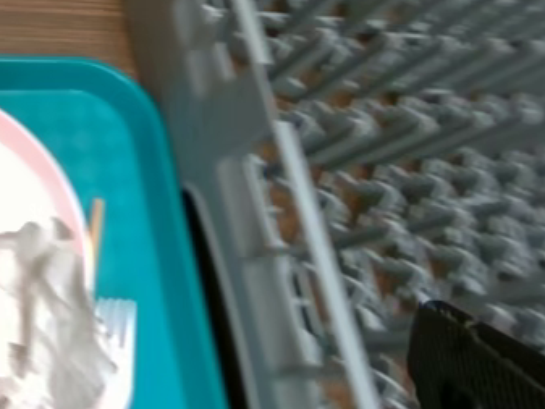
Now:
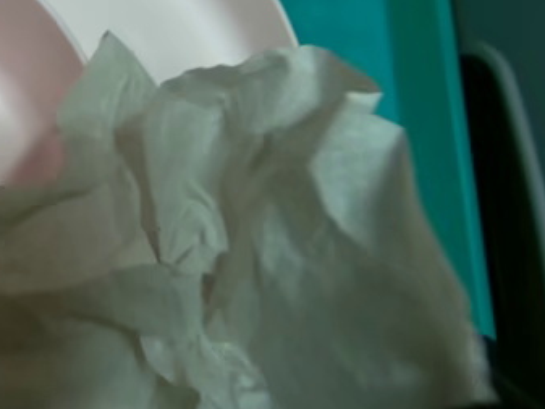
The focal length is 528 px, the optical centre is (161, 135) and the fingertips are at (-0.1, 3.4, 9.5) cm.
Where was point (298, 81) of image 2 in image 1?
[45, 234]
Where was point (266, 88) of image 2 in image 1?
[31, 238]
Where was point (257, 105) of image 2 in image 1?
[28, 247]
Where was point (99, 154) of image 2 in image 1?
out of view
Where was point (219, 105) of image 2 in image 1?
[8, 253]
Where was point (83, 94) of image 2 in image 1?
out of view
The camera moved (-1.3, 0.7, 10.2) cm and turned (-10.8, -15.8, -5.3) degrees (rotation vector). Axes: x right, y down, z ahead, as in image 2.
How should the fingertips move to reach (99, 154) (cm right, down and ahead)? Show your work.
Same point in image 1: out of view, so can't triangulate
Estimated depth ~ 8.4 cm
Right of the camera = (x - centre x) * depth / focal length = (99 - 161) * 8.4 / 528 = -1.0 cm
Down from the camera = (y - centre y) * depth / focal length = (154 - 135) * 8.4 / 528 = 0.3 cm
Offset = (right, down, depth) - fingertips = (-1.0, 0.3, 8.4) - (-0.1, 3.4, 9.5) = (-0.9, -3.1, -1.1) cm
Would closing now pinch that exact spot? no
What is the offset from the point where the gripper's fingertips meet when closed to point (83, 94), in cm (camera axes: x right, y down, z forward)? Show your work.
Same point in image 1: out of view, so can't triangulate
Estimated depth ~ 8.7 cm
Right of the camera = (x - centre x) * depth / focal length = (83 - 161) * 8.7 / 528 = -1.3 cm
Down from the camera = (y - centre y) * depth / focal length = (94 - 135) * 8.7 / 528 = -0.7 cm
Offset = (right, down, depth) - fingertips = (-1.3, -0.7, 8.7) - (-0.1, 3.4, 9.5) = (-1.2, -4.1, -0.8) cm
Would closing now pinch that exact spot? no
